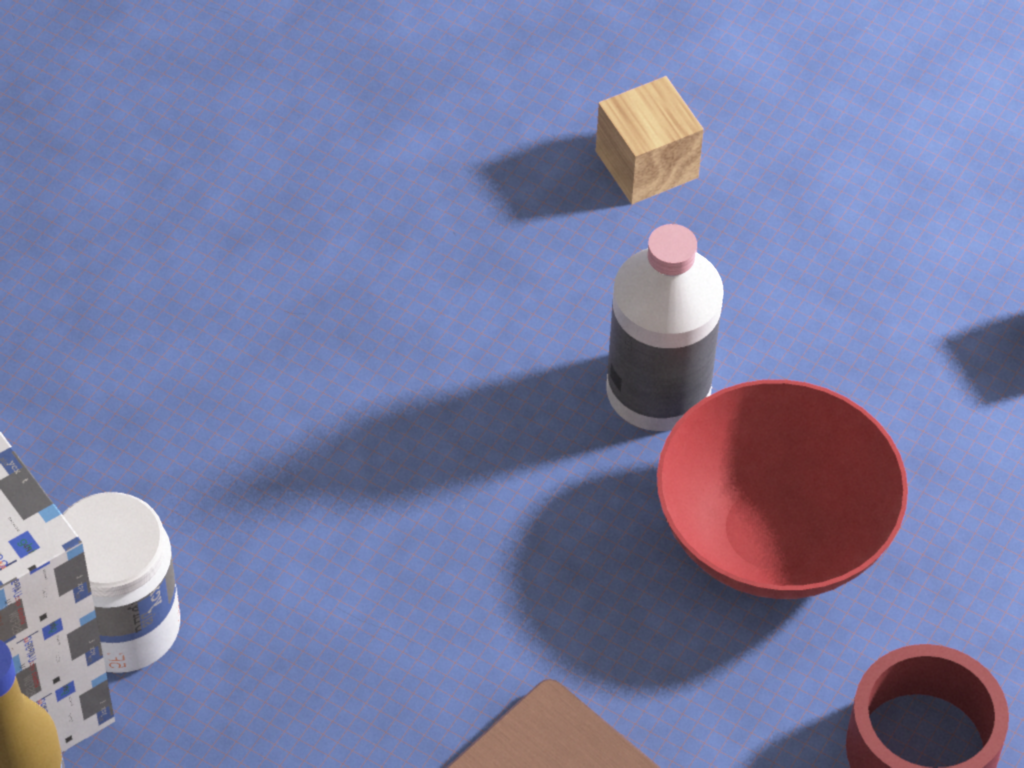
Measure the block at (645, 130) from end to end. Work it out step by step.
True size ≈ 7.3 cm
Endpoints: (629, 90), (669, 188)
Apparent size = √((669 - 629)² + (188 - 90)²) = 106 px
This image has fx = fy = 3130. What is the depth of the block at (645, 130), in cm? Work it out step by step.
Distance = focal length × true size / apparent size = 3130 × 7.3 / 106 = 215.6 cm
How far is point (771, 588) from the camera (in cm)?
190.8
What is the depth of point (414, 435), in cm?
203.8
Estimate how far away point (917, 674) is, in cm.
191.4
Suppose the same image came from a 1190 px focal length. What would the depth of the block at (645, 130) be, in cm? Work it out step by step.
Distance = focal length × true size / apparent size = 1190 × 7.3 / 106 = 82.0 cm
